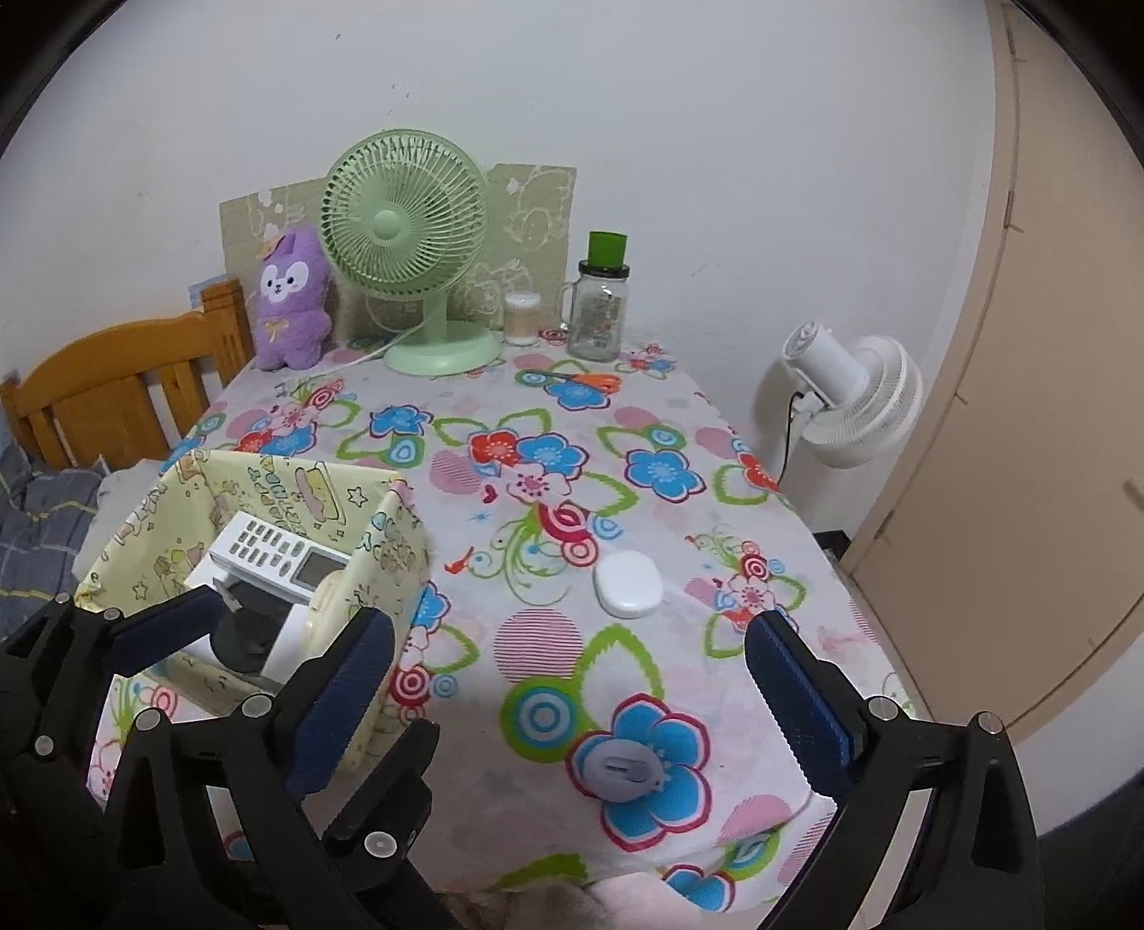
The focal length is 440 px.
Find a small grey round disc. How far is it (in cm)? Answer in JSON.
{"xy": [623, 770], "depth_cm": 20.4}
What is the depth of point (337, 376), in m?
0.54
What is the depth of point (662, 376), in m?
0.60
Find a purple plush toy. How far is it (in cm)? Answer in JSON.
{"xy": [290, 301], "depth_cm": 50.2}
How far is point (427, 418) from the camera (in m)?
0.47
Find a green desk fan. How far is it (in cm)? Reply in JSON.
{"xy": [405, 215], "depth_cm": 37.9}
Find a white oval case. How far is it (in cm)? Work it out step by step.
Location: (628, 584)
Edge pixels: (595, 589), (662, 580)
Apparent size = sqrt((662 - 595)**2 + (589 - 580)**2) = 68 px
Actual size ~ 4.8 cm
Depth = focal length * actual size / apparent size = 440 * 4.8 / 68 = 31.1 cm
